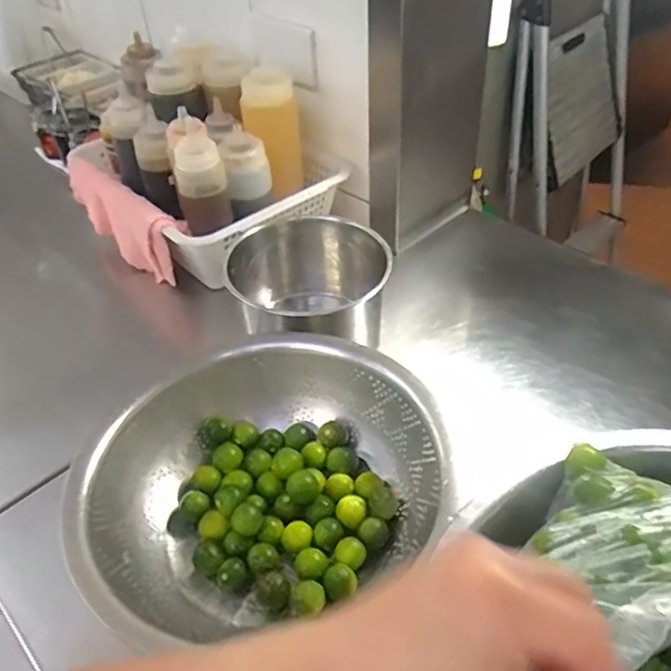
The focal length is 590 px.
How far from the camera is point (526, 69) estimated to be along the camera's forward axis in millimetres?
1118

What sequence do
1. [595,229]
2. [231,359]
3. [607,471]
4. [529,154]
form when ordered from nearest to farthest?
[607,471], [231,359], [529,154], [595,229]

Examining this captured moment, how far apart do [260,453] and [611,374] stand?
0.385 m

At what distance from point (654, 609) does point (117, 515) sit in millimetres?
373

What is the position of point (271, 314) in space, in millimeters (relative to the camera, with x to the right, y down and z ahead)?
(-66, -22, 610)

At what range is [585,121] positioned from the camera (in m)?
1.256

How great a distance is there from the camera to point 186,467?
1.791ft

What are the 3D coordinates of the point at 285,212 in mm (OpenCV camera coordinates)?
(-62, -152, 732)

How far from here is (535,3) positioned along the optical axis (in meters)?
1.008

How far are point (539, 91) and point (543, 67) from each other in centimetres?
4.5

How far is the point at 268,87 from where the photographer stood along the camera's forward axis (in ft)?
2.290

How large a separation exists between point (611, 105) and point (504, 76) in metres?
0.350

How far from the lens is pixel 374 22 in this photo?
653 millimetres

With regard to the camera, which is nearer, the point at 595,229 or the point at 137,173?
the point at 137,173

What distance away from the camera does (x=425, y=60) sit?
0.678 metres

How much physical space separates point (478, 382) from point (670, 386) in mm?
203

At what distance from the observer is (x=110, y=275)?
2.844ft

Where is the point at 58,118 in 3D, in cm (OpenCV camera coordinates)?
(-47.6, -37.3, 102.1)

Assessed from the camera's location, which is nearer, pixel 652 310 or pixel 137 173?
pixel 652 310

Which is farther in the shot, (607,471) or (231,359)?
(231,359)

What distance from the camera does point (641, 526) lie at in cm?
34.5

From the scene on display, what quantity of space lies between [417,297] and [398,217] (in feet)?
0.367

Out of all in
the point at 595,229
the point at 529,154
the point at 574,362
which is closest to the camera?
the point at 574,362
